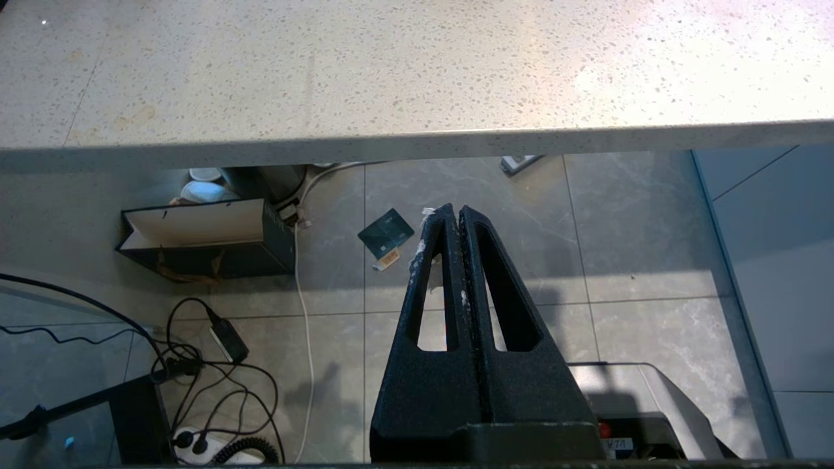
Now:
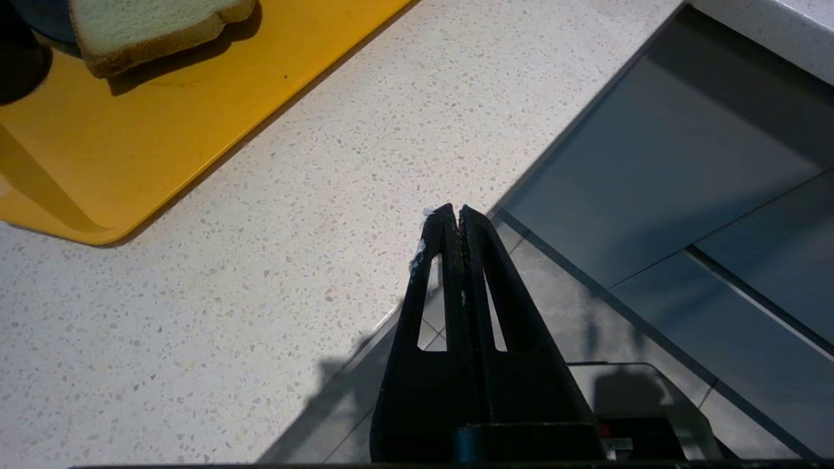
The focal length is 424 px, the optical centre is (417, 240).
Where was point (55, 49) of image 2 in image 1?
out of view
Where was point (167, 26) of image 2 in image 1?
out of view
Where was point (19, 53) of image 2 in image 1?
out of view
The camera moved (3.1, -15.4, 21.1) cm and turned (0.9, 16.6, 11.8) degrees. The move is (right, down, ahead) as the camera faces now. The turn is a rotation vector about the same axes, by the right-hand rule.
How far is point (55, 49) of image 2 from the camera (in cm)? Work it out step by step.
In image 1: out of view, so can't triangulate
Depth by eye ≈ 33.8 cm
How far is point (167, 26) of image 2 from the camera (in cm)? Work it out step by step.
In image 1: out of view, so can't triangulate
Depth by eye ≈ 30.0 cm
